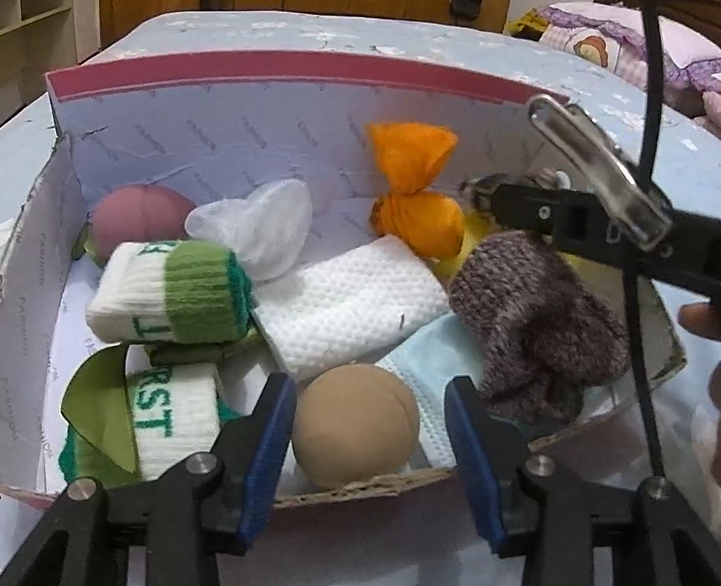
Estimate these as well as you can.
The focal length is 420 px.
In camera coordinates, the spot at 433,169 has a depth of 0.18 meters.
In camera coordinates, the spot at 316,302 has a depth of 0.17 meters.
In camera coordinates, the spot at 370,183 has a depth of 0.24 meters.
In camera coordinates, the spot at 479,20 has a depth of 2.46 meters.
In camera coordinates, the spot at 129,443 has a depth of 0.10 meters.
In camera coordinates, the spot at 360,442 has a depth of 0.10 meters.
